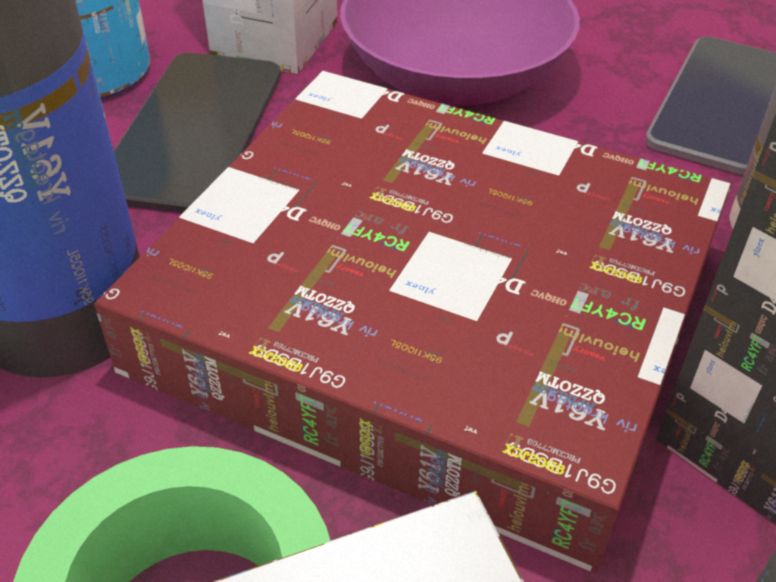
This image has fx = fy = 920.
- Depth estimate for the phone at pixel x=715, y=105, please. Give it in inches.
- 23.6 inches
- So how far away from us is the surface at x=87, y=466 in this picture in inches?
- 16.2 inches
- Less than 20 inches from the camera: is that where the bowl at pixel x=461, y=45 is? (yes/no)
- No
- Relative to the camera, is the surface at x=216, y=139 farther off than the surface at x=324, y=275? (yes/no)
- Yes
- Estimate the distance between the camera and the box at pixel x=429, y=304. Give it in inches.
- 16.3 inches
- For the surface at x=725, y=51 and the surface at x=515, y=437, how much farther from the camera is the first in inches?
- 11.2 inches
- From where this photo was taken, how far away is the surface at x=58, y=226 in inches?
- 15.3 inches
- Say the depth of the surface at x=684, y=192. Give it in inches.
- 18.6 inches
